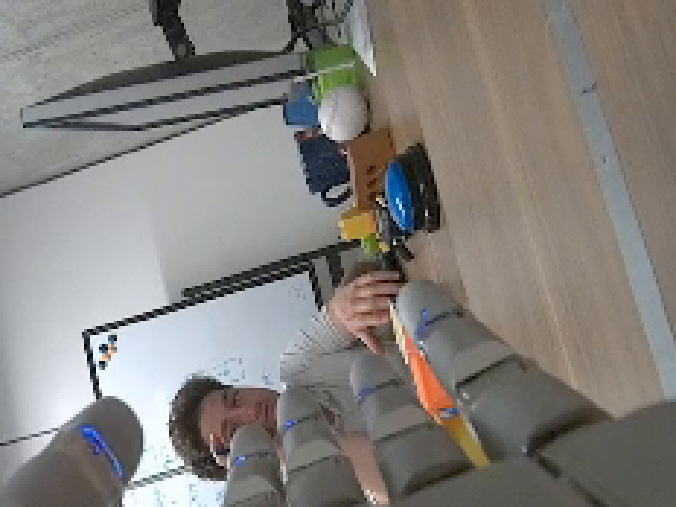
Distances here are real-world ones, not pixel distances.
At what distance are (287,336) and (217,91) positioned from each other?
1338 mm

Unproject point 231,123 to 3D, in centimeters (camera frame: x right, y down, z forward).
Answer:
(-42.1, -44.7, 250.5)

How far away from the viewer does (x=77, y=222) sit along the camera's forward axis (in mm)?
2419

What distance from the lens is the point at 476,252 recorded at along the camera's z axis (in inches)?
19.38

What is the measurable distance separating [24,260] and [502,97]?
7.871 ft

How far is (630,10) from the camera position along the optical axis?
0.801 ft

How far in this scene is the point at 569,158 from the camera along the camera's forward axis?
1.019ft

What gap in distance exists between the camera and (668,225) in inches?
9.75

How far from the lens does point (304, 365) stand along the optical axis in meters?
1.44

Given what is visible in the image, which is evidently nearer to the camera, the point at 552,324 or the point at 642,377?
the point at 642,377

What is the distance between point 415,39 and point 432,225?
0.748ft

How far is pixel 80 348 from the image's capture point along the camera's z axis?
2.31 m

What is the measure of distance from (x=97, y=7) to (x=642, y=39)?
1673 millimetres

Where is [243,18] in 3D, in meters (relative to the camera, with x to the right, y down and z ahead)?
(-0.294, -0.620, 1.965)

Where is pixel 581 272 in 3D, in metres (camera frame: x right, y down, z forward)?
(0.105, 0.010, 0.325)

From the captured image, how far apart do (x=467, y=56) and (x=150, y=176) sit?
220.9 centimetres

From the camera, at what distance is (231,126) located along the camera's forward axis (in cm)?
250.3

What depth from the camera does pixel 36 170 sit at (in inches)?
92.43

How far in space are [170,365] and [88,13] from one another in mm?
1012
